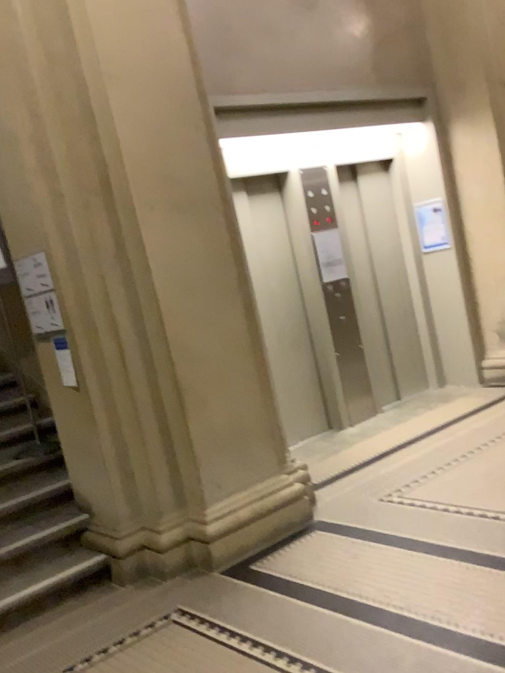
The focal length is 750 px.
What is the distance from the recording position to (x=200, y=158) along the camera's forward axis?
411 cm

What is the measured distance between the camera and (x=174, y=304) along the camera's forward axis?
13.0ft

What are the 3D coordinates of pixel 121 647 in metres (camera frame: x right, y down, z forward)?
(-0.57, 1.35, 3.26)

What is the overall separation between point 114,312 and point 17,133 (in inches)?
40.7

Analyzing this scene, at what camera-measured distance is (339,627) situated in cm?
302

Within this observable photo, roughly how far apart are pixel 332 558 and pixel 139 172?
2.17 m

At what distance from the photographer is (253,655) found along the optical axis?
295 centimetres

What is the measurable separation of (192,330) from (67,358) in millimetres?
691

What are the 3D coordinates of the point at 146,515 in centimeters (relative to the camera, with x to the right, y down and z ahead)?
(-58, 98, 412)

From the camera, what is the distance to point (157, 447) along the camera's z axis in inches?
160

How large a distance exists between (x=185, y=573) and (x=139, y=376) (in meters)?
1.07

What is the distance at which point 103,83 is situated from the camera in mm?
3851

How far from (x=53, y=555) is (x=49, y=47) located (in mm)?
2700

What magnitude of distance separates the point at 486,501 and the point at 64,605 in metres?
2.27

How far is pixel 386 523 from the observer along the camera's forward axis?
4.01 meters

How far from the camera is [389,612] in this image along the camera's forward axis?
3037mm

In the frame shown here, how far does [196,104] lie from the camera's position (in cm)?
415

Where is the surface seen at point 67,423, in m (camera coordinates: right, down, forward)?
(-1.03, 0.48, 4.23)
